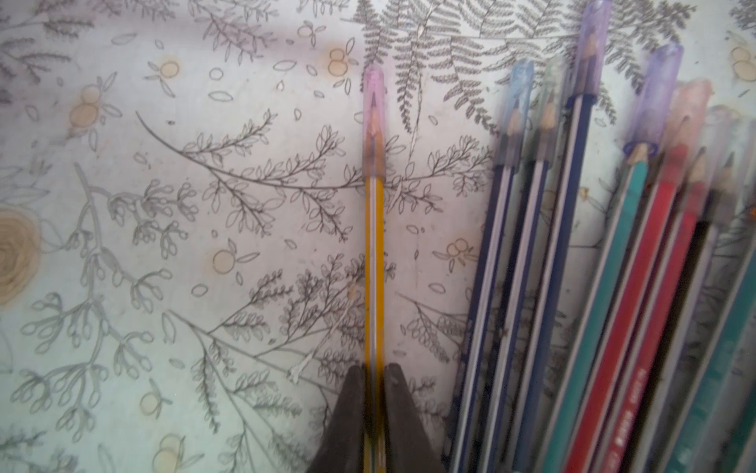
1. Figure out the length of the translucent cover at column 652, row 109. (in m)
0.045
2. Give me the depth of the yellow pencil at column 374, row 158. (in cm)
10.8
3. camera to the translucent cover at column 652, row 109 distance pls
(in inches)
4.3
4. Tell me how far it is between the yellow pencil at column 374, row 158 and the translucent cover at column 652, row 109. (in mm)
117
